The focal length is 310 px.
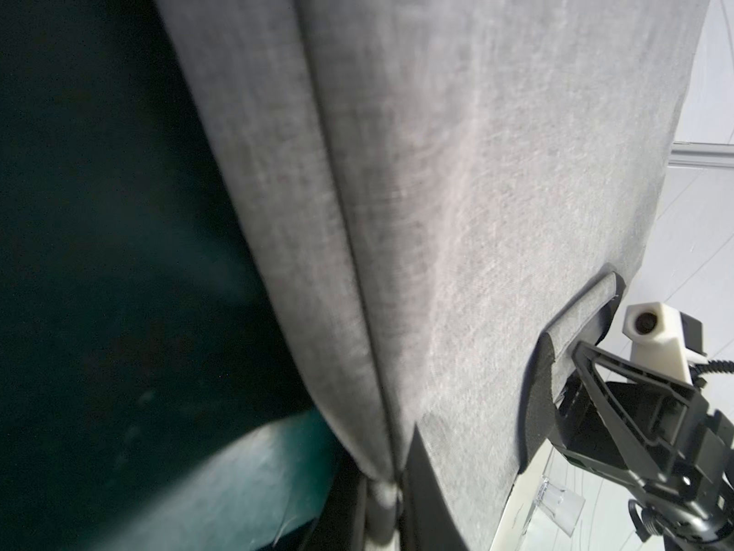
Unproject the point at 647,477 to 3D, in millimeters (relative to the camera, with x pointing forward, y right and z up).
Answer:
(183, 172, -115)

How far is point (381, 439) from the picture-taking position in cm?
7.9

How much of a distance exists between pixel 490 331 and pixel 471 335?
1.4 cm

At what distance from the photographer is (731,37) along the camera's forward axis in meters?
0.324

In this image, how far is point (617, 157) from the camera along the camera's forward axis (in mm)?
172

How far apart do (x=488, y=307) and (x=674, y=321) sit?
0.735 ft

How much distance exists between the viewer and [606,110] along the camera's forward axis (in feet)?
0.436

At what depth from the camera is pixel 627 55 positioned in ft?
0.435

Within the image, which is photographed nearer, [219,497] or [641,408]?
[219,497]

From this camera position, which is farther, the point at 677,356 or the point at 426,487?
the point at 677,356

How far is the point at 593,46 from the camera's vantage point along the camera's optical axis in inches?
4.07

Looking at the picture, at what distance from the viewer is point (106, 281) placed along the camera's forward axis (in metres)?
0.052

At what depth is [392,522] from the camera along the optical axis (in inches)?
3.02

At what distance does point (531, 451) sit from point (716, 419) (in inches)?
4.86

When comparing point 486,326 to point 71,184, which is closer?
point 71,184

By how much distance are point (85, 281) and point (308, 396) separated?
0.058 m

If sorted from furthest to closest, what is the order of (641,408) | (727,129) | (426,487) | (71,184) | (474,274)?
(727,129)
(641,408)
(474,274)
(426,487)
(71,184)

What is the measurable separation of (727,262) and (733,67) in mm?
315

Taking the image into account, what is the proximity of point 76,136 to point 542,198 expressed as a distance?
0.424 ft

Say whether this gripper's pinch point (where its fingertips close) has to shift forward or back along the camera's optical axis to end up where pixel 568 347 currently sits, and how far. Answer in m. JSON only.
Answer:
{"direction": "forward", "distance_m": 0.114}

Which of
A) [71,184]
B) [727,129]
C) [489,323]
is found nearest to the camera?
[71,184]

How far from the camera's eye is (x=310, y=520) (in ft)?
0.358

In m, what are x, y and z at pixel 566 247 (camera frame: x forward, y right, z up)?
(0.157, 0.105, 0.014)

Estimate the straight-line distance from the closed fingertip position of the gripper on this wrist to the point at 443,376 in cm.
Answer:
3.0

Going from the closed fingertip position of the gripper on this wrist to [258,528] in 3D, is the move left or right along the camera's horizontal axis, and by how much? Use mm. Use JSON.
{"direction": "left", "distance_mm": 36}

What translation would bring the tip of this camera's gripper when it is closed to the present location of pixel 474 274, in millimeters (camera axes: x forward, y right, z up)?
(2, 30, 48)

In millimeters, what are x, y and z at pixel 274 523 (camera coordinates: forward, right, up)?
(97, -28, -70)
